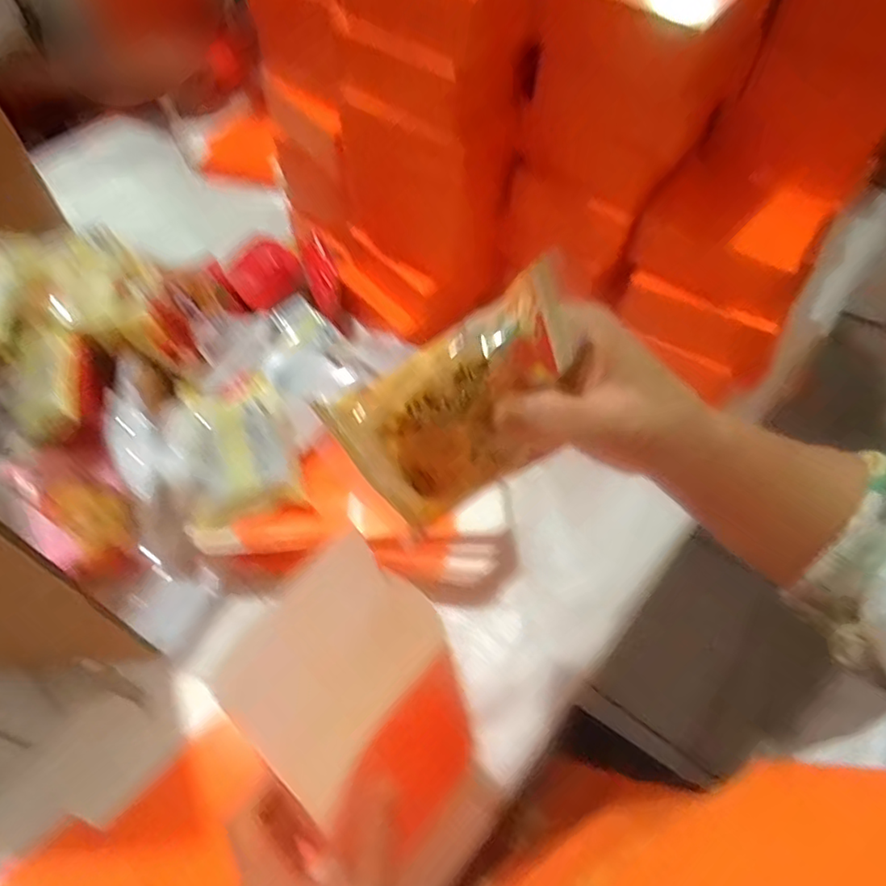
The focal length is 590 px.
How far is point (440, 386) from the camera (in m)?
0.236
